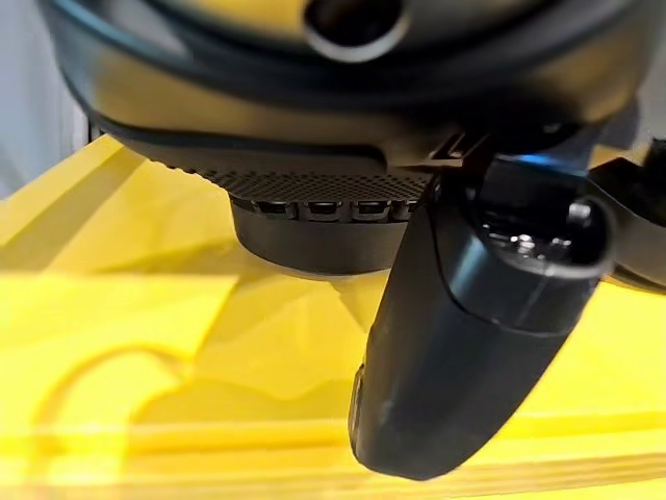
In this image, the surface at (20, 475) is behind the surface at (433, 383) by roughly 1.6 inches.
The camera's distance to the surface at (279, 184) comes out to 3.0 inches.
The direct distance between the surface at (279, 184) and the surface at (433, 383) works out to 2.3 inches.
